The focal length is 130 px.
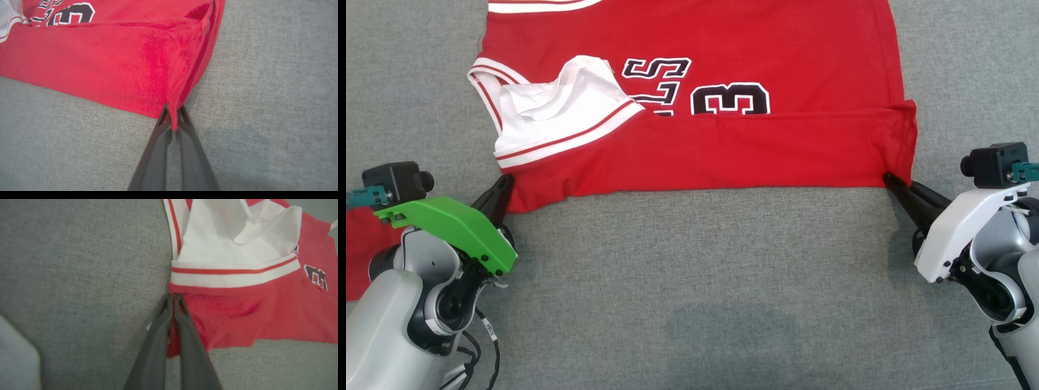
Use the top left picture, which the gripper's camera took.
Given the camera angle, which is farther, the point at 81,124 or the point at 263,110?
the point at 81,124

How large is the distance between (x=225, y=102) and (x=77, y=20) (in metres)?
0.19

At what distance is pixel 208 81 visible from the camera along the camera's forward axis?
9.8cm

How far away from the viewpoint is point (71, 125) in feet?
0.40

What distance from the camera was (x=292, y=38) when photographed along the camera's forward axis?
9.0cm

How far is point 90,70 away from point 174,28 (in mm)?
85

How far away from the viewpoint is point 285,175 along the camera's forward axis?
74 mm

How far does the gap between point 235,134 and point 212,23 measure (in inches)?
3.26

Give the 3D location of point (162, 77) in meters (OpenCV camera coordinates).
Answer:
(-0.005, -0.014, 0.103)

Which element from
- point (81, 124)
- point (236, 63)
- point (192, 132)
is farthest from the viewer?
point (81, 124)

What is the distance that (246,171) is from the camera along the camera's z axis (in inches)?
3.13

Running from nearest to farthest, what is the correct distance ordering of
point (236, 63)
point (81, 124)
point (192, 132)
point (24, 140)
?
point (192, 132), point (236, 63), point (81, 124), point (24, 140)

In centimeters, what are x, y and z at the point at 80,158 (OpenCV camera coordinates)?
(-7.8, 5.6, 11.3)

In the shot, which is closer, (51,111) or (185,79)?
(185,79)

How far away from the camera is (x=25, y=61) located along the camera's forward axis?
0.15 m

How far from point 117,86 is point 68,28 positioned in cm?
9.1

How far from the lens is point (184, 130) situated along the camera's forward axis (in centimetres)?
7.4

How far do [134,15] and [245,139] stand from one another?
14.1 cm

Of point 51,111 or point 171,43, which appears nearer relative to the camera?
point 171,43

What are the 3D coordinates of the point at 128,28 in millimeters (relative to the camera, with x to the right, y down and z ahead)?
(-36, -59, 116)

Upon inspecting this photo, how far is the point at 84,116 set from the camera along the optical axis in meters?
0.12

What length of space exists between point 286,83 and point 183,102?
0.07m

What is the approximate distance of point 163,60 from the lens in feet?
0.34
